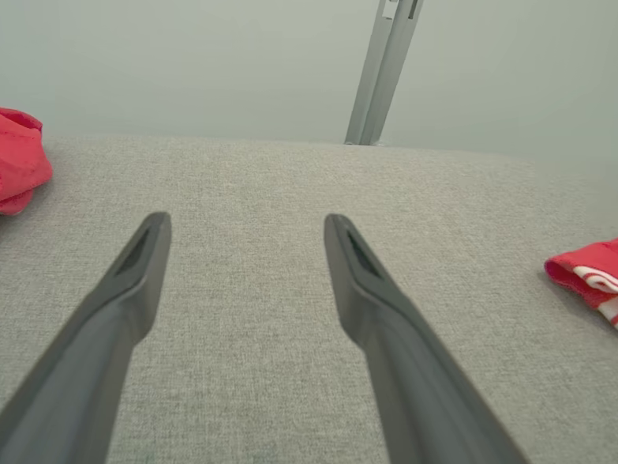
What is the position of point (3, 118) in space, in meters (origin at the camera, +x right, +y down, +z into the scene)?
(-0.211, -0.079, 0.227)

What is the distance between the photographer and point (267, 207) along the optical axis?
0.30m

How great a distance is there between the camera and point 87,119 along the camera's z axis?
626 millimetres

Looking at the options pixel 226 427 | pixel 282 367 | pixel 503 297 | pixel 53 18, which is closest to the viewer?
pixel 226 427

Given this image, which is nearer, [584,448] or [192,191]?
[584,448]

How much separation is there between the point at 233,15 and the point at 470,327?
56.7 cm

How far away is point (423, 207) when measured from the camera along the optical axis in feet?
1.13

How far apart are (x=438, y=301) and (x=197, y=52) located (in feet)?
1.82

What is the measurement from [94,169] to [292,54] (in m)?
0.45

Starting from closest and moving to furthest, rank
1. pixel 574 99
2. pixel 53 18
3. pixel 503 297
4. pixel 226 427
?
pixel 226 427
pixel 503 297
pixel 53 18
pixel 574 99

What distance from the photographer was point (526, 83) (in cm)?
78.3

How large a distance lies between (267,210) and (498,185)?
24.5cm

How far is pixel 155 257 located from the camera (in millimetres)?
83

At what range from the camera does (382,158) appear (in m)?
0.43

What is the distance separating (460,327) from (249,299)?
4.85 inches

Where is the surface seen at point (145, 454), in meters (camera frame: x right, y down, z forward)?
(-0.067, 0.094, 0.155)

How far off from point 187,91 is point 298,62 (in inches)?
7.90

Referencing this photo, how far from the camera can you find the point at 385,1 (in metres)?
0.64

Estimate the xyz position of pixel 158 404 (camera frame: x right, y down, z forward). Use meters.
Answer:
(-0.068, 0.079, 0.171)

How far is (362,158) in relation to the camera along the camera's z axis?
16.63 inches

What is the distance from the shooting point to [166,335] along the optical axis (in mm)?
196

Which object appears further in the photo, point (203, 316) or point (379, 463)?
point (203, 316)

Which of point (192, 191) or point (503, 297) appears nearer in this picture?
point (503, 297)
